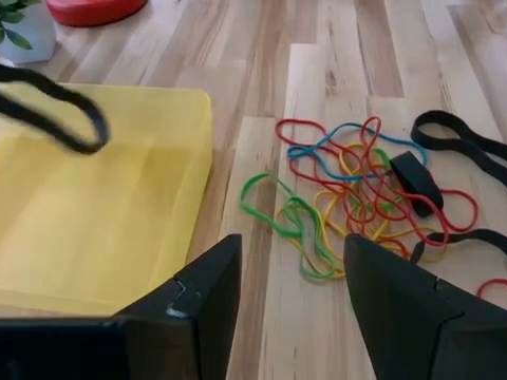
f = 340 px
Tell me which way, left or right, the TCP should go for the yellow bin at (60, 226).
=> left
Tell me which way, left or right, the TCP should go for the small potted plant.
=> left
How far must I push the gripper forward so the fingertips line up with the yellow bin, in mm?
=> 167 mm
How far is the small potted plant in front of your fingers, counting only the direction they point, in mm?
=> 314 mm
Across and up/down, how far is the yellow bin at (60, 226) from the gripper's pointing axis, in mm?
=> left by 190 mm, then down by 71 mm
